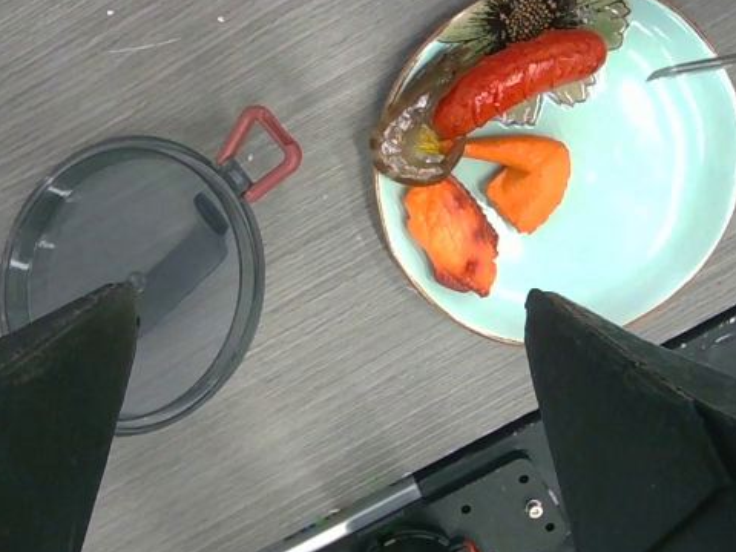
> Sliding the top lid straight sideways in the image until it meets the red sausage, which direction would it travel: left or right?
Right.
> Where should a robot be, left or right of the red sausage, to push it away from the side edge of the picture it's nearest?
Right.
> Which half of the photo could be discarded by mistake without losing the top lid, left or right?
Right.
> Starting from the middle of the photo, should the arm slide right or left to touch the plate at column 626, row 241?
Right.
